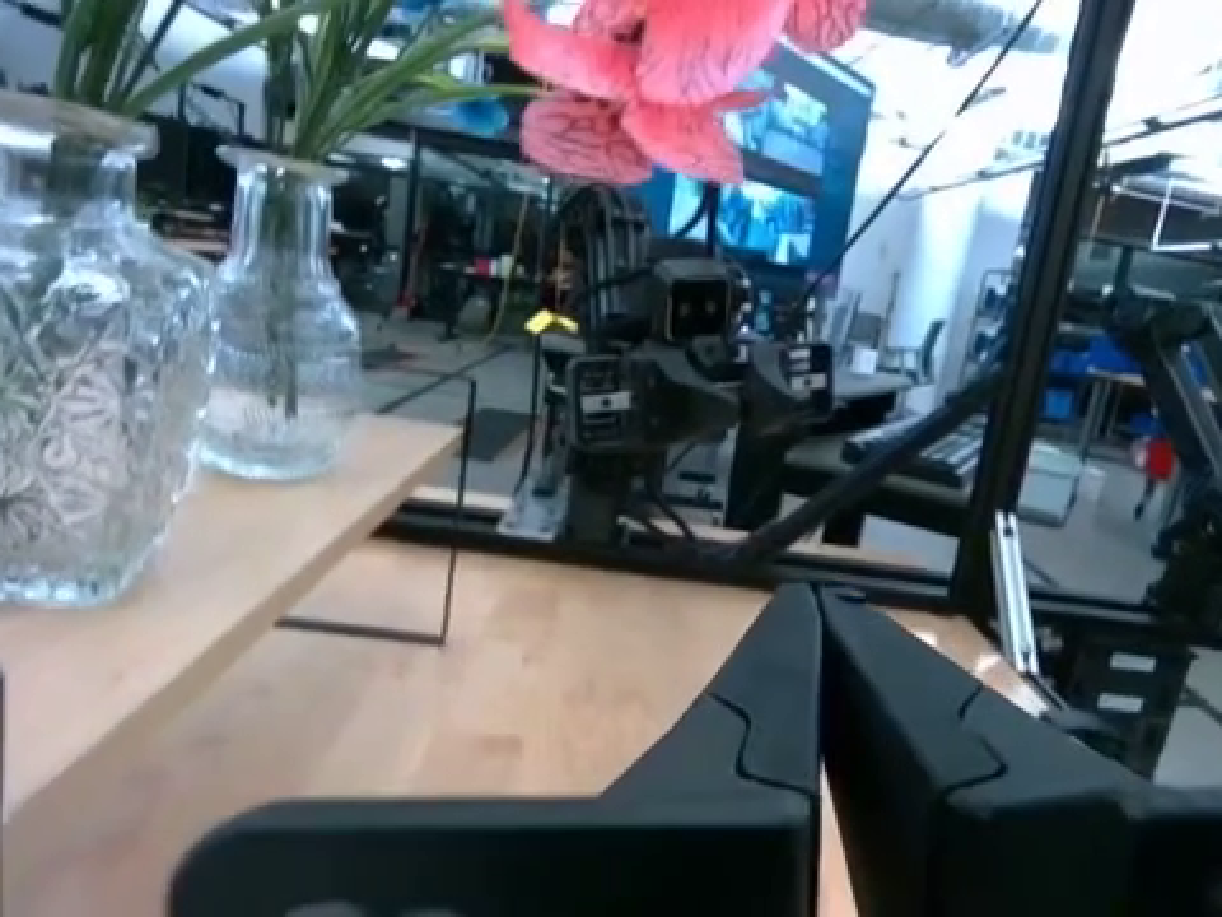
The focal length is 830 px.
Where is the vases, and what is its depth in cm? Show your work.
Position in the image: (34, 383)
Edges: (59, 103), (59, 604)
Apparent size = 604 - 103 = 501 px
True size ≈ 12.6 cm
Depth = focal length · true size / apparent size = 830 · 12.6 / 501 = 20.9 cm
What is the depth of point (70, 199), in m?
0.198
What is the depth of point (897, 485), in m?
1.085
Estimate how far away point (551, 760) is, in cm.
45.6
